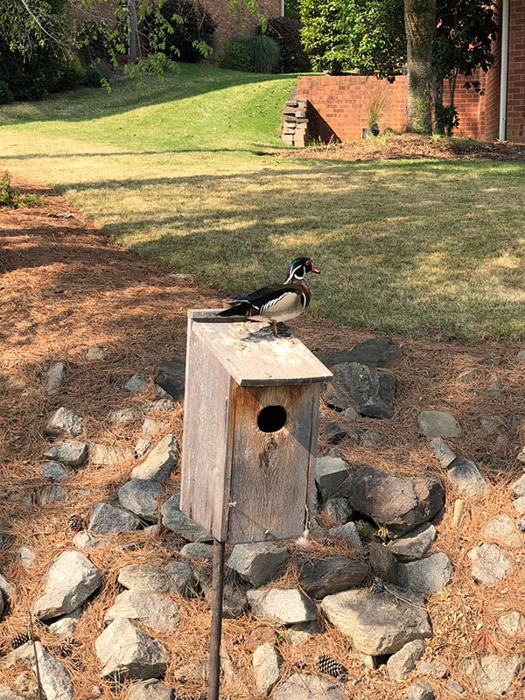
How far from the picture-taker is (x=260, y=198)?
10.5 meters

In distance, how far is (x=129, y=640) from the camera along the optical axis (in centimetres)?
343

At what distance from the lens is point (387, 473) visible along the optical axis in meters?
4.21

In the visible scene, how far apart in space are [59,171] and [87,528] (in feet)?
33.4

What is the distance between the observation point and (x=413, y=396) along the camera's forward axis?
4.76 meters

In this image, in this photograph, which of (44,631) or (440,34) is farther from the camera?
(440,34)

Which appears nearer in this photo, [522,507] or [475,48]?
[522,507]

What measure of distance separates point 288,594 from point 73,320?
277 cm

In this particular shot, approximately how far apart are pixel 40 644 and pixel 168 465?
3.68 feet

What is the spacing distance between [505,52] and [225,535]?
55.2ft

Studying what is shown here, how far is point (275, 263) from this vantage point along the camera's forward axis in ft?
24.1

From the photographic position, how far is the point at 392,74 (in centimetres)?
1978

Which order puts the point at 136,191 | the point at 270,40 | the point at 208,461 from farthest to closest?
the point at 270,40 > the point at 136,191 > the point at 208,461

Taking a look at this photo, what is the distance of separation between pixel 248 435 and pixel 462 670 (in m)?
1.67

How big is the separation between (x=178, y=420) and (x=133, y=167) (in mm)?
10069

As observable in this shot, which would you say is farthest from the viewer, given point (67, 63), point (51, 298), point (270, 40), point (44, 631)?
point (270, 40)

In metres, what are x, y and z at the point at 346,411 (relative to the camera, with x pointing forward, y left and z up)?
(4.68, -0.49, -0.36)

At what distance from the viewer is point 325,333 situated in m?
5.57

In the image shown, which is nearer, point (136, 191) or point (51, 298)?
point (51, 298)

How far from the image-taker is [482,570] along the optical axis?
385 centimetres

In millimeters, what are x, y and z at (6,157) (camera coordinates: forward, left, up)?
(14914, 4788, 3593)

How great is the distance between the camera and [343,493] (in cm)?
417

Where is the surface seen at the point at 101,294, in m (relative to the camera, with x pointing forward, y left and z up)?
(6.11, 1.23, 0.43)
